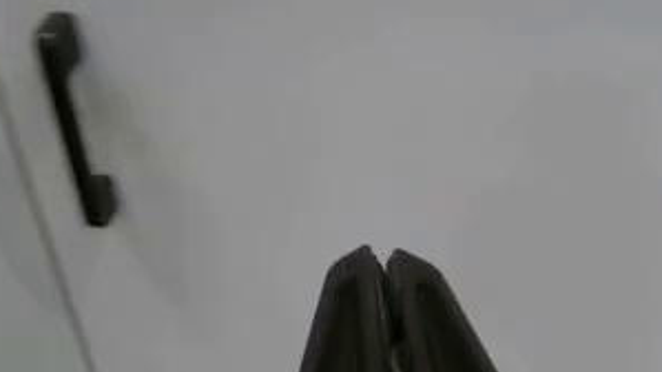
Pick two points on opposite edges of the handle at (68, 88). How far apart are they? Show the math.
True size ≈ 9.6 cm
Edges: (51, 13), (100, 226)
Size in the image = √((100 - 51)² + (226 - 13)²) = 219 px
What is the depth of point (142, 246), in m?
0.365
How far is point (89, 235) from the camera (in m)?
0.363
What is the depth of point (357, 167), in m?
0.322
